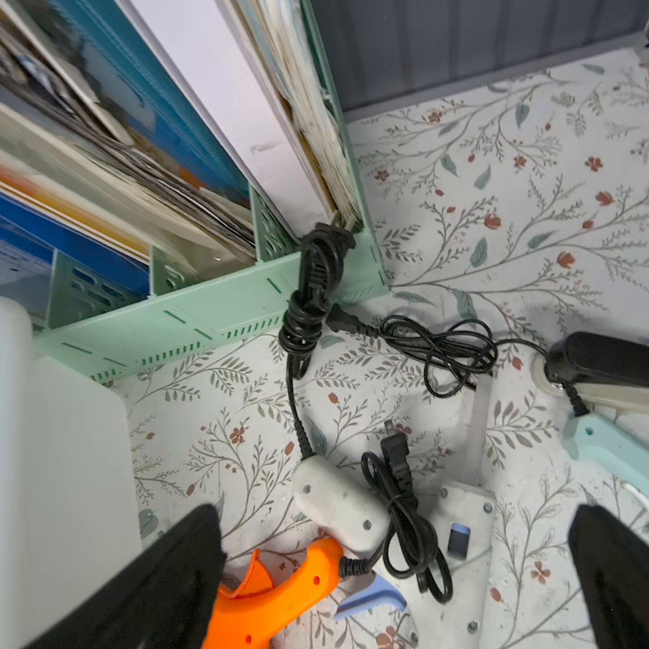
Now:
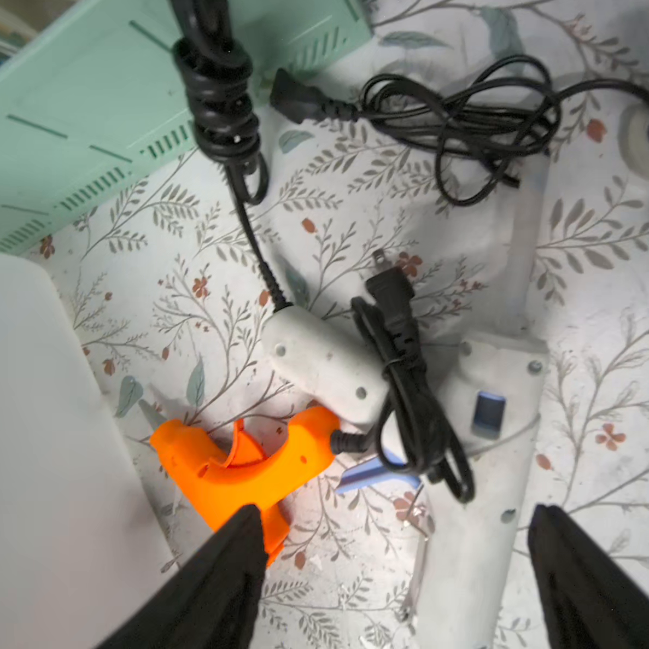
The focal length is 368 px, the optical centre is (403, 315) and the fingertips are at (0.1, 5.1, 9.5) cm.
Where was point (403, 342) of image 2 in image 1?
[404, 484]
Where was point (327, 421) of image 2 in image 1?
[336, 550]
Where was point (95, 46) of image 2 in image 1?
[241, 286]
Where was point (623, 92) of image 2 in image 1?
[529, 346]
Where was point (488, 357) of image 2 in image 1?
[458, 498]
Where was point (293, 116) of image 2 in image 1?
[335, 328]
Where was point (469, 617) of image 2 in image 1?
out of view
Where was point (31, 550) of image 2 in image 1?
out of view
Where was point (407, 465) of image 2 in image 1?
[409, 570]
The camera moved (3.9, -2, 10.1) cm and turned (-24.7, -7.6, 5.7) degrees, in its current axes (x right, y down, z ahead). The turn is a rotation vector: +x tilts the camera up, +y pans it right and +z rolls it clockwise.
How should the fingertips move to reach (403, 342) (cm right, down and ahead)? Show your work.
In image 1: (404, 484)
Lens distortion: small
Without the rotation = (404, 484) rotated by (24.7, 7.6, -5.7) degrees = (459, 312)
Disparity in x = 459 - 403 = 56 px
Pixels from centre = 459 - 403 = 56 px
Depth = (focal length × move right - pixels from centre × move ahead) / disparity = (368 × 3.9 - 56 × 10.1) / 56 = (1435.2 - 565.6) / 56 = 869.6 / 56 = 15.5 cm
Right of the camera = (x - centre x) × depth / focal length = (403 - 403) × 15.5 / 368 = 0.0 cm
Down from the camera = (y - centre y) × depth / focal length = (342 - 315) × 15.5 / 368 = 1.1 cm
From the fingertips = (right, down, depth) - fingertips = (0.0, 1.1, 15.5) - (0.1, 5.1, 9.5) = (-0.1, -4.0, 6.0) cm
Is that point where the fingertips would close? no
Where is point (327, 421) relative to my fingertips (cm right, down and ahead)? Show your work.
In image 1: (336, 550)
Lens distortion: small
Without the rotation = (336, 550) rotated by (24.7, 7.6, -5.7) degrees = (405, 367)
Disparity in x = 405 - 327 = 78 px
Pixels from centre = 405 - 403 = 2 px
Depth = (focal length × move right - pixels from centre × move ahead) / disparity = (368 × 3.9 - 2 × 10.1) / 78 = (1435.2 - 20.2) / 78 = 1415 / 78 = 18.1 cm
Right of the camera ≈ -3.7 cm
Down from the camera ≈ 4.9 cm
From the fingertips = (right, down, depth) - fingertips = (-3.7, 4.9, 18.1) - (0.1, 5.1, 9.5) = (-3.8, -0.2, 8.6) cm
Is that point where the fingertips would close? no
